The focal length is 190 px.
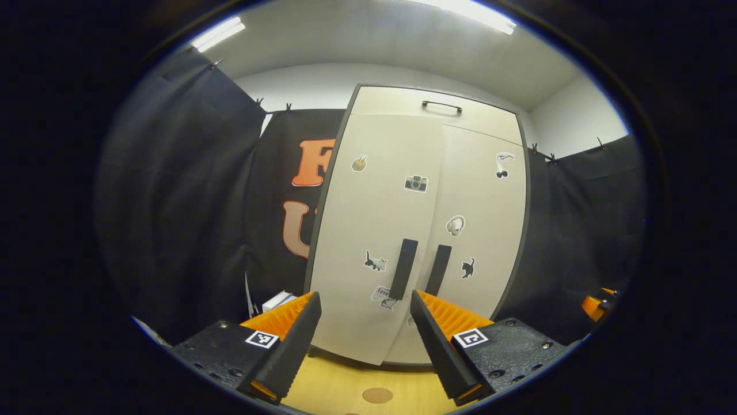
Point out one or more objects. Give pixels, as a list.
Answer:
- cabinet [423, 230]
- wooden table [345, 389]

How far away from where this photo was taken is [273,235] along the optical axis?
0.932 metres

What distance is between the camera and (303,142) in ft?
3.164

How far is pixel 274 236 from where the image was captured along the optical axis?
3.054 feet

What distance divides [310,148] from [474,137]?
0.860 meters

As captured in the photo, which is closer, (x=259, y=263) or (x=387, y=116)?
(x=387, y=116)

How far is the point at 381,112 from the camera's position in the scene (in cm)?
37.9

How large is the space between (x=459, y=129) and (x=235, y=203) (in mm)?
1071

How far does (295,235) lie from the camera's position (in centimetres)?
90.8

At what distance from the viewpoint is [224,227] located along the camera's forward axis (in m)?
0.757

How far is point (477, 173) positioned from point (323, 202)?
32.4 centimetres

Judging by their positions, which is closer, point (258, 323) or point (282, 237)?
point (258, 323)

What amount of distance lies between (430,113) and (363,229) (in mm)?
337

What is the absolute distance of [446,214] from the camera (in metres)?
0.317

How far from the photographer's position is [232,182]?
78.7 centimetres

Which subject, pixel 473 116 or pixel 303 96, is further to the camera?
pixel 303 96

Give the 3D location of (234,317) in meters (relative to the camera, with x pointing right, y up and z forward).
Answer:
(-0.830, -0.754, 0.720)

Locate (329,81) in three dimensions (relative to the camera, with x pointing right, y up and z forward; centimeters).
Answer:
(-27.9, 105.9, 100.3)
